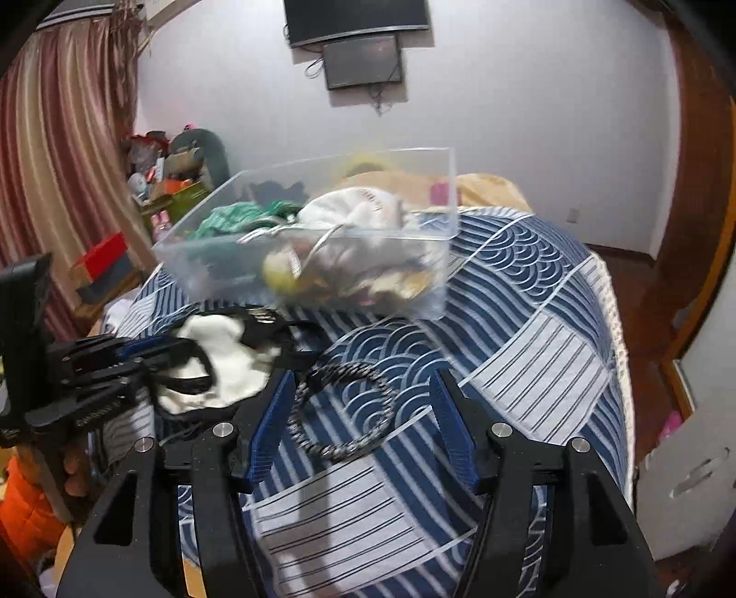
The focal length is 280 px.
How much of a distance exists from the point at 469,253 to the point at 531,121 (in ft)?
4.939

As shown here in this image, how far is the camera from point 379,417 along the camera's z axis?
153mm

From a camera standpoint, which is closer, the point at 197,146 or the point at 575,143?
the point at 575,143

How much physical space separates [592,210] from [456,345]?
1875mm

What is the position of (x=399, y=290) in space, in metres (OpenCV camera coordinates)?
(0.025, -0.010, 0.178)

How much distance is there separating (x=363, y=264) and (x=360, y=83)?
1427 mm

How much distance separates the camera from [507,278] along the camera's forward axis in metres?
0.192

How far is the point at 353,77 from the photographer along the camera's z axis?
1.081 m

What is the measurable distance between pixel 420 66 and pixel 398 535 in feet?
5.365

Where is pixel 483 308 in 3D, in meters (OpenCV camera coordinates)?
(0.085, 0.002, 0.183)

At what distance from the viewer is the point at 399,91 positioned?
1.147 metres

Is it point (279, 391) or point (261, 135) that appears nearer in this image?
point (279, 391)

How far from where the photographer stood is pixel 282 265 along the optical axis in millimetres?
187

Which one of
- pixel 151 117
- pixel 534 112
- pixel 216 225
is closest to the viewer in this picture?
pixel 216 225

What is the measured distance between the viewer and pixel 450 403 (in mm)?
89

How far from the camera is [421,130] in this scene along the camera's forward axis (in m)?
1.273

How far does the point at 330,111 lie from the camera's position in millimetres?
1282
